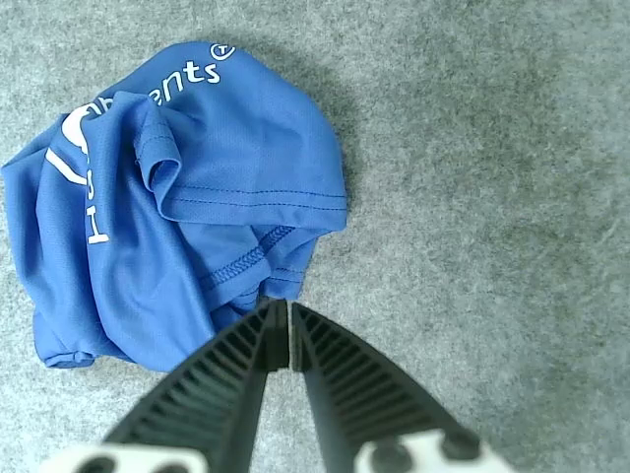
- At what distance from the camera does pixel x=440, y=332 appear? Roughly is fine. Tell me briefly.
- Pixel x=440, y=332 sits about 10 inches away.
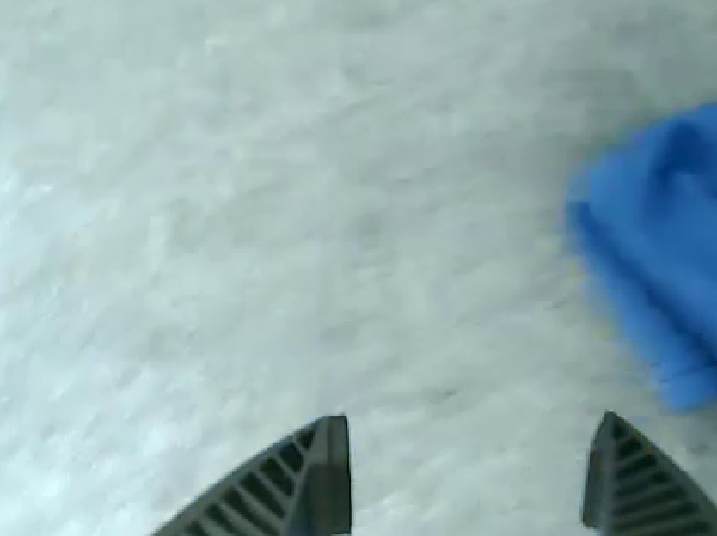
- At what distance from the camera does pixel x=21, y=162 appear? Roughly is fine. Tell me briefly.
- Pixel x=21, y=162 sits about 12 inches away.
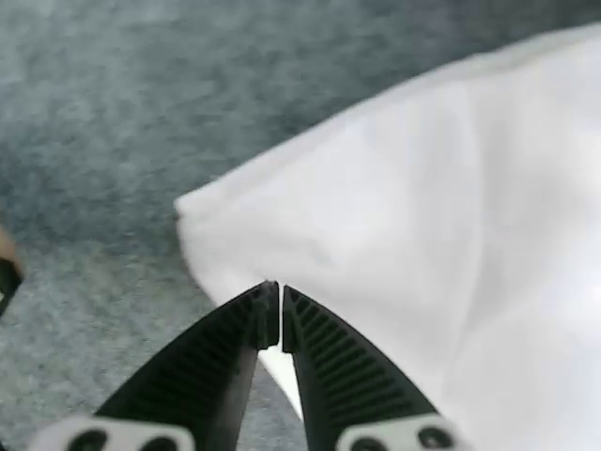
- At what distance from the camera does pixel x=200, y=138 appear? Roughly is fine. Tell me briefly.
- Pixel x=200, y=138 sits about 5 inches away.
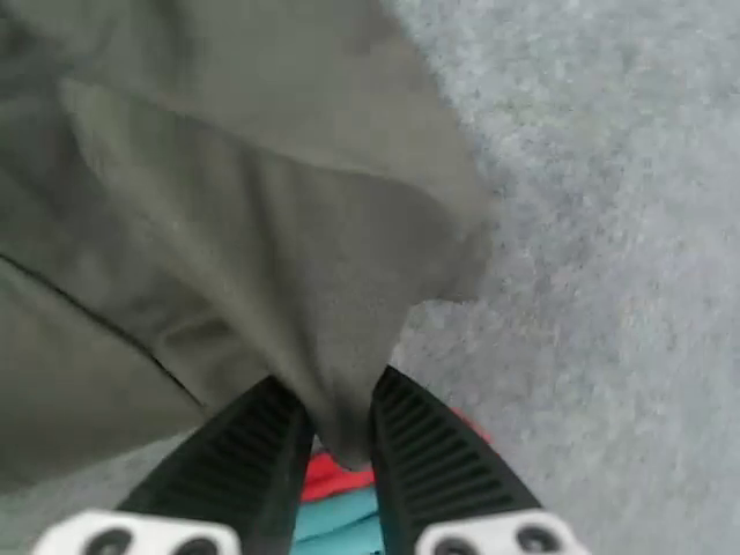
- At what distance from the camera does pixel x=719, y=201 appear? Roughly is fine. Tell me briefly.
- Pixel x=719, y=201 sits about 12 inches away.
